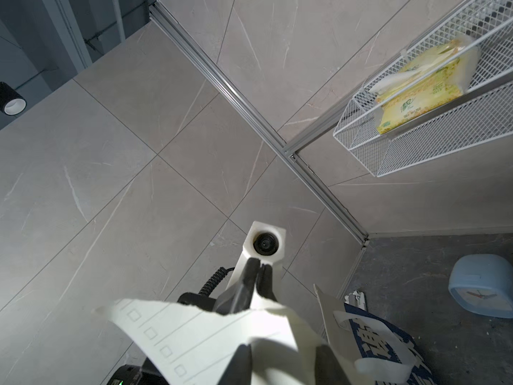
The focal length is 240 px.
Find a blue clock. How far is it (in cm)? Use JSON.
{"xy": [484, 287], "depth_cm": 40.3}
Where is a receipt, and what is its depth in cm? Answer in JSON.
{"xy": [192, 337], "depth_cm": 9.0}
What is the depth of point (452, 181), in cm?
54.9
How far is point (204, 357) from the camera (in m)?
0.09
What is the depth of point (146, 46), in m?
0.67
